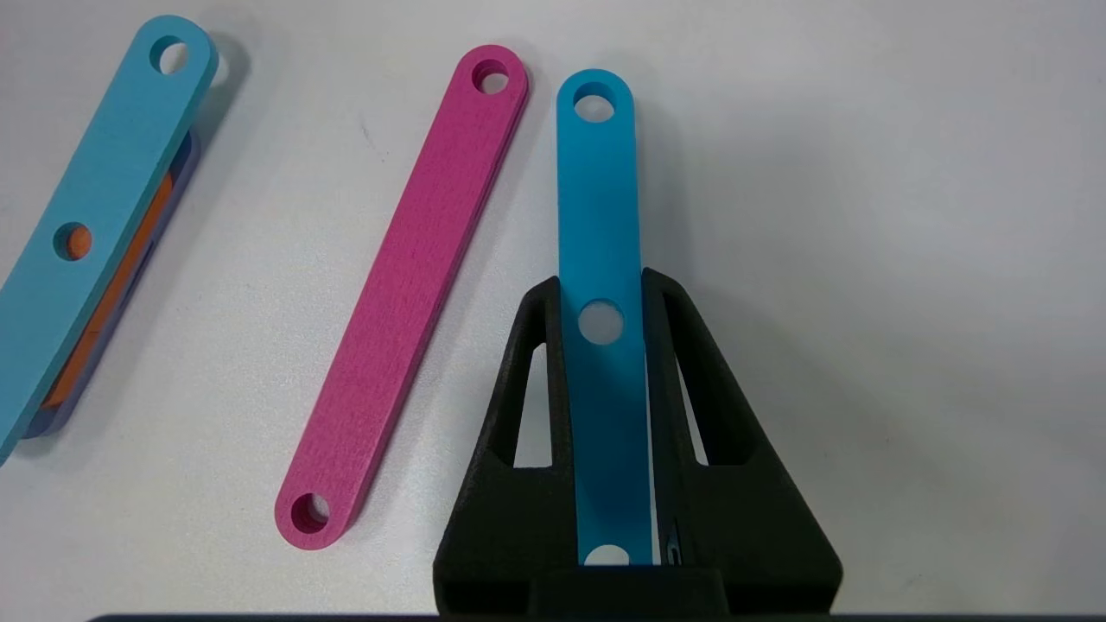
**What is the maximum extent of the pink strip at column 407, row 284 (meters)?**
My estimate is 0.128 meters.

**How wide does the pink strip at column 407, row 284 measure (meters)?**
It's about 0.020 meters across.

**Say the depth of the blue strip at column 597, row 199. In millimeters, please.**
129 millimeters from the camera.

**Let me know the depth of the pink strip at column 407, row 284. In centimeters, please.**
The camera is 13.5 centimeters from the pink strip at column 407, row 284.

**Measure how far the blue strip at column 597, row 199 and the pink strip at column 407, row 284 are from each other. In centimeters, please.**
I get 4.9 centimeters.

